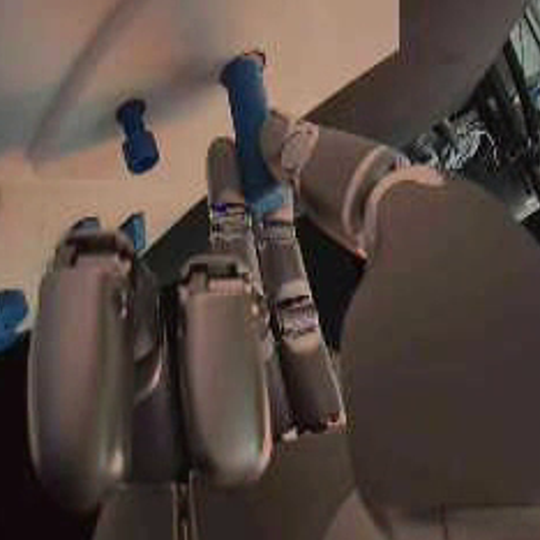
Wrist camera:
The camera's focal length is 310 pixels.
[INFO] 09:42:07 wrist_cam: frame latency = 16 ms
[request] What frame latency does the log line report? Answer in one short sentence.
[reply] The log line reports a frame latency of 16 ms.
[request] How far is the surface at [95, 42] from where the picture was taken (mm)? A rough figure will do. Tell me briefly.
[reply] The camera sees the surface at [95, 42] at a depth of 82 millimeters.
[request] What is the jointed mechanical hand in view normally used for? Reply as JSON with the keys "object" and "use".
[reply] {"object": "robotic hand", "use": "gripping and handling objects"}
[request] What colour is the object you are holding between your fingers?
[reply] Blue
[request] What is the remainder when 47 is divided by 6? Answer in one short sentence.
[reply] The remainder is 5.
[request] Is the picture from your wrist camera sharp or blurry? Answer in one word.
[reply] Blurry
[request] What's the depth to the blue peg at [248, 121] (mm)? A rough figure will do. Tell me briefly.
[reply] The distance between the lens and the blue peg at [248, 121] is 119 millimeters.
